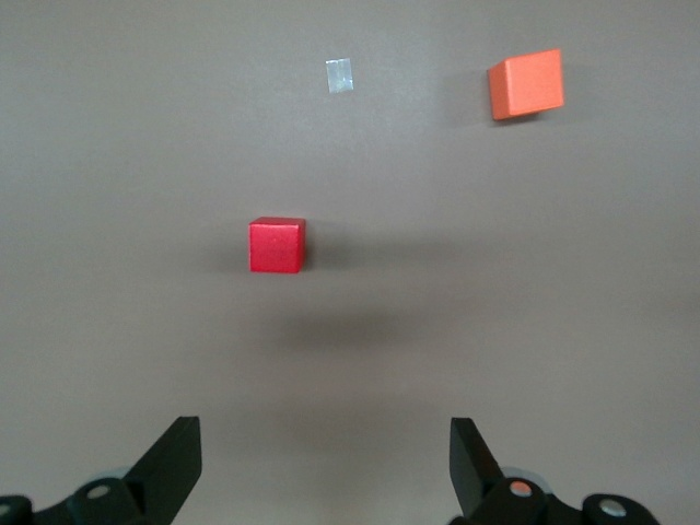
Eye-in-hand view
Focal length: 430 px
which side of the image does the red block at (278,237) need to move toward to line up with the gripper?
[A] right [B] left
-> [A]
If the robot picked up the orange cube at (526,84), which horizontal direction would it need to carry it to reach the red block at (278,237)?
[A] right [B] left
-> [B]
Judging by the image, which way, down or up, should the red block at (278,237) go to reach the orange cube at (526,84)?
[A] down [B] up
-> [B]
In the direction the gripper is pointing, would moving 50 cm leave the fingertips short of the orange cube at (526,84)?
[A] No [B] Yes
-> [A]
